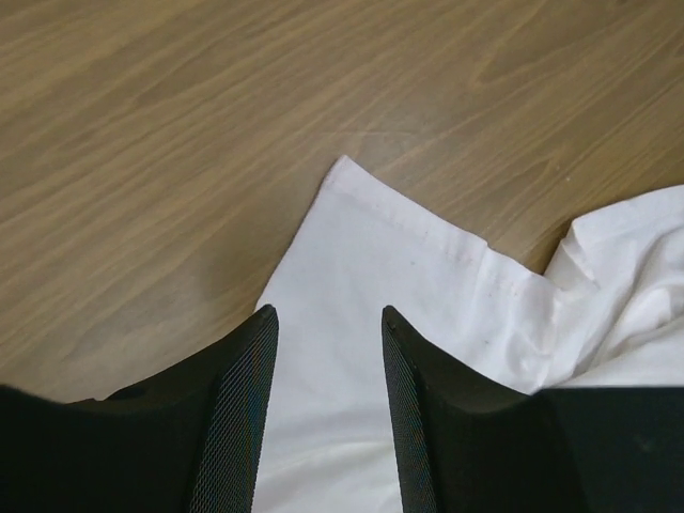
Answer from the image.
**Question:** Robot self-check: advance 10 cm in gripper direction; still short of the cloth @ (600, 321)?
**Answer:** No

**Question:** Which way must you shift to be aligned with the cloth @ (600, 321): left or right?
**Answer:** Right, I think.

